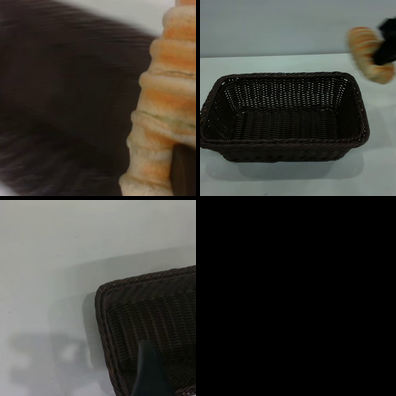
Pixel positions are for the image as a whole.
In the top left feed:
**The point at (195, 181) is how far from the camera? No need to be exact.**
0.09m

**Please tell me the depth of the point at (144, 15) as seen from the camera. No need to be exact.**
0.31m

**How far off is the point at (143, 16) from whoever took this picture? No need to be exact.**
0.31m

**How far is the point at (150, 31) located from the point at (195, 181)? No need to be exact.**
0.24m

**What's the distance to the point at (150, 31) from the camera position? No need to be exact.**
0.30m

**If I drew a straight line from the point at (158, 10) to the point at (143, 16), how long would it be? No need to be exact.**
0.02m

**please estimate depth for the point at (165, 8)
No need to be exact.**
0.30m

